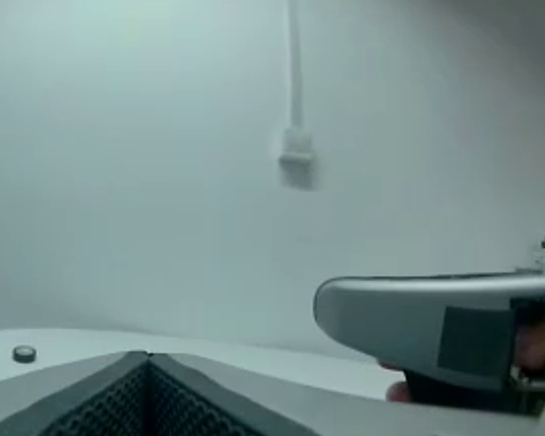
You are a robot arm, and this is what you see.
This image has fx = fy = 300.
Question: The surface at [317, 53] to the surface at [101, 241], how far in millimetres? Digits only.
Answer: 921

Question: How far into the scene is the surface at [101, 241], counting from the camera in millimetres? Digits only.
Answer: 774

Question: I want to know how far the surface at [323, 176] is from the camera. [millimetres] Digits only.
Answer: 976

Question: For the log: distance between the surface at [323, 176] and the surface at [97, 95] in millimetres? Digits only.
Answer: 740

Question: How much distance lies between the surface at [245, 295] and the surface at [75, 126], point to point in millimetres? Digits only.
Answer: 728

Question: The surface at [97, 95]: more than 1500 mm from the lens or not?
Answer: no

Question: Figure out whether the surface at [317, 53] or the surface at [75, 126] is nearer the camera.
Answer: surface at [75, 126]

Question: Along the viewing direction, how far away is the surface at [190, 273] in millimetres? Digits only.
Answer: 849

